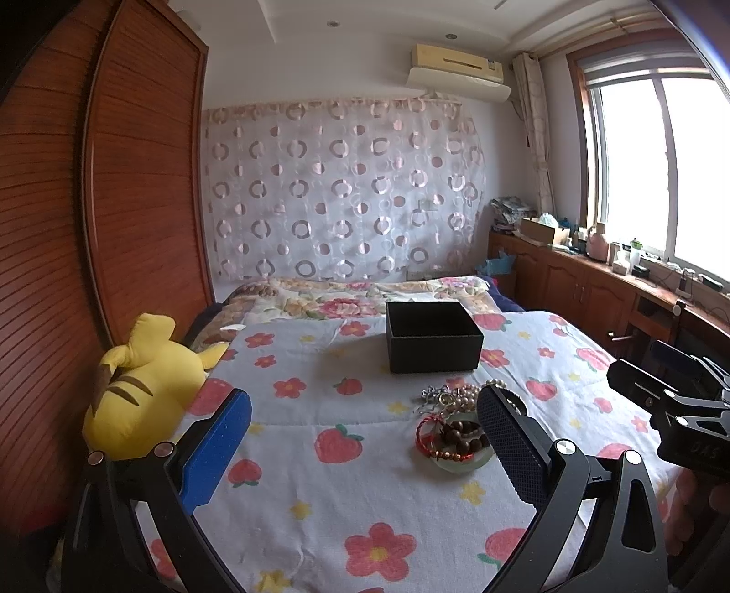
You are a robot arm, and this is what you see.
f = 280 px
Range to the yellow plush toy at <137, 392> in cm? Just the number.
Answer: 42.2
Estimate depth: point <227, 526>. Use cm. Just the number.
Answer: 16.3
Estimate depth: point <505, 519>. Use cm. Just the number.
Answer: 16.6
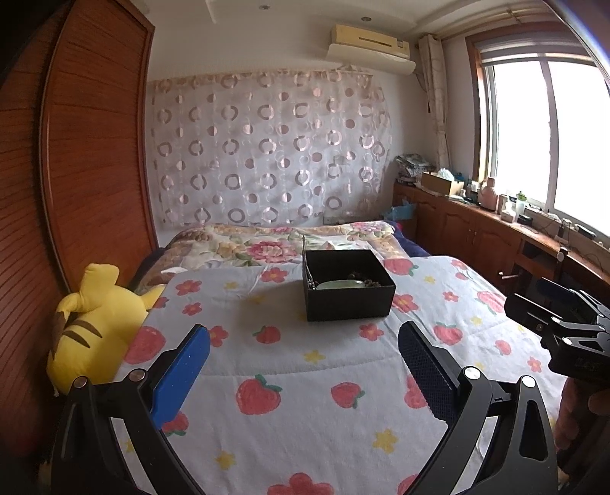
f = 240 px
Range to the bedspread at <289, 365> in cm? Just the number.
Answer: 26.0
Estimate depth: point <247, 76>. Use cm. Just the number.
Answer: 157.9
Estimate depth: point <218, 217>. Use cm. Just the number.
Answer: 209.3
